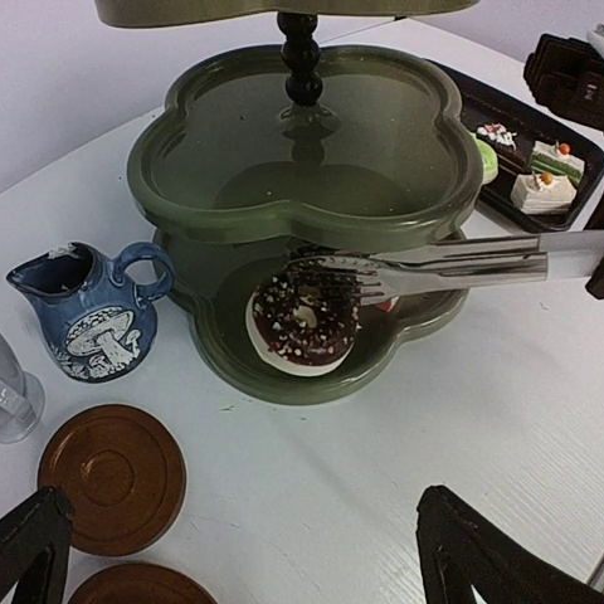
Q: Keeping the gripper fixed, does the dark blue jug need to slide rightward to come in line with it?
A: yes
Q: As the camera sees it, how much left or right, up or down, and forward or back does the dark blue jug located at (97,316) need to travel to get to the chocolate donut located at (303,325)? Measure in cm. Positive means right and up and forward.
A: [13.6, -0.3, -3.0]
